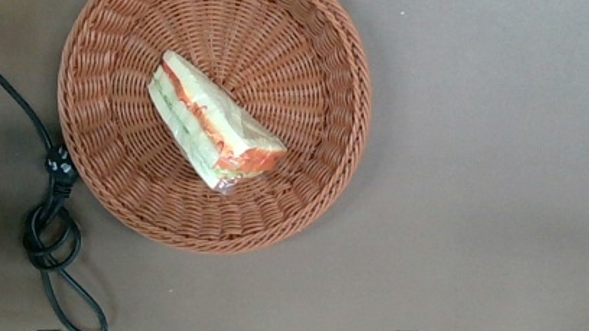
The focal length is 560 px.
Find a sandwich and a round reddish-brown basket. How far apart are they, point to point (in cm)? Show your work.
Sandwich: pixel (214, 123), depth ≈ 47.6 cm
Round reddish-brown basket: pixel (315, 22), depth ≈ 52.2 cm
Offset across the image ≈ 13.2 cm
Depth offset = 52.2 - 47.6 = 4.6 cm
Total distance = √(offset across the image² + depth offset²) = √(13.2² + 4.6²) = 14.0 cm
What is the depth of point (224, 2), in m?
0.541
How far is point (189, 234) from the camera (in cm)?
55.8
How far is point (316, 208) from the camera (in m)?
0.543
